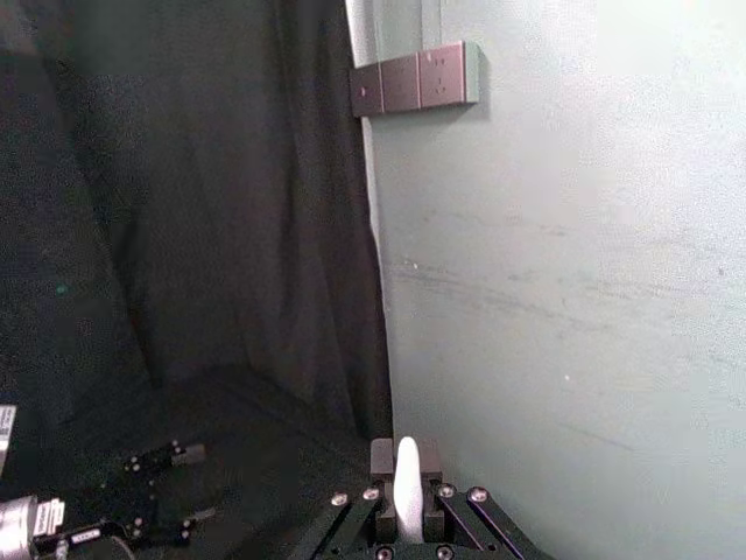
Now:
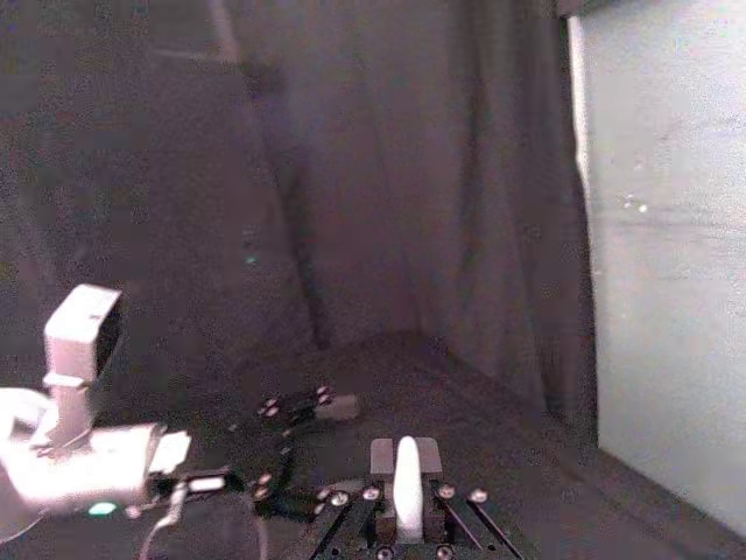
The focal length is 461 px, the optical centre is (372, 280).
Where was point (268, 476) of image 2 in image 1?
[140, 519]
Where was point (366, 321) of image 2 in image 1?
[198, 358]
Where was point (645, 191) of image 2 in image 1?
[416, 254]
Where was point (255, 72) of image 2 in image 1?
[85, 137]
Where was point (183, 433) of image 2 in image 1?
[56, 500]
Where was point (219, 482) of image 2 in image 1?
[97, 532]
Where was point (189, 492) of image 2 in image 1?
[70, 546]
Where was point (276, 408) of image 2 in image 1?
[139, 464]
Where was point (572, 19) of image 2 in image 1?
[364, 118]
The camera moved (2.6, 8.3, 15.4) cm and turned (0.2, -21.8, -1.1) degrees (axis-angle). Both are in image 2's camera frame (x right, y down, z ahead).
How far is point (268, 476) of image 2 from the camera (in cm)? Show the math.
In image 1: (140, 519)
Lens distortion: small
With the camera's turn undone = (140, 519) rotated by (-0.2, 21.8, 1.1) degrees = (328, 493)
Parallax in x = 328 - 268 = 60 px
Pixels from centre = 328 - 372 = -44 px
Depth = (focal length · move right - pixels from centre · move ahead) / parallax = (461 · 2.6 - (-44) · 15.4) / 60 = (1198.6 - (-677.6)) / 60 = 1876.2 / 60 = 31.3 cm
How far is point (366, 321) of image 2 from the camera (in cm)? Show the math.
In image 1: (198, 358)
Lens distortion: small
With the camera's turn undone = (198, 358) rotated by (-0.2, 21.8, 1.1) degrees = (380, 353)
Parallax in y = 353 - 321 = 32 px
Pixels from centre = 353 - 280 = 73 px
Depth = (focal length · move down - pixels from centre · move ahead) / parallax = (461 · 8.3 - 73 · 15.4) / 32 = (3826.3 - 1124.2) / 32 = 2702.1 / 32 = 84.4 cm
